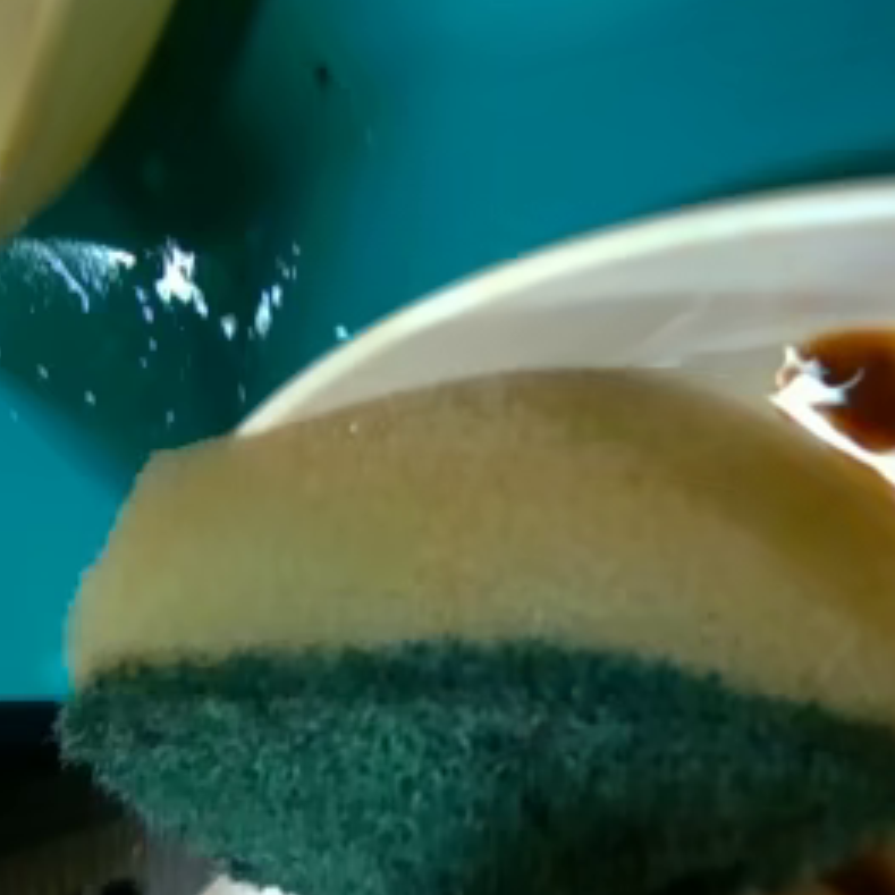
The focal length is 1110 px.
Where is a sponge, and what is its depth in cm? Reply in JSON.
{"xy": [512, 627], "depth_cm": 6.5}
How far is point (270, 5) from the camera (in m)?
0.101
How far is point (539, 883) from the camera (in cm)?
6.7
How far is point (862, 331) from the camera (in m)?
0.074
